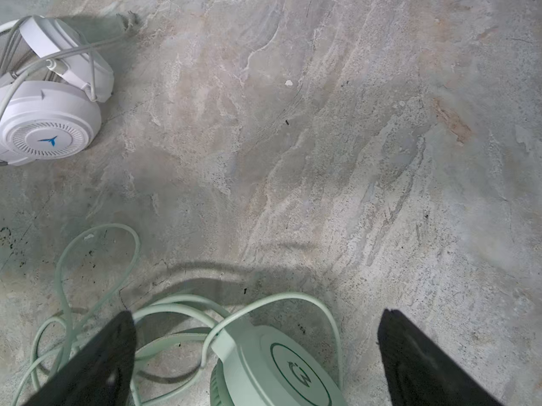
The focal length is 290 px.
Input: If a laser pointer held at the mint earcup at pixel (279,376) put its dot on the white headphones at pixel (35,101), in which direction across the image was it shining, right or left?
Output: Left.
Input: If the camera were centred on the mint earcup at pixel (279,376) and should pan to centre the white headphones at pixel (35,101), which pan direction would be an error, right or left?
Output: Right.
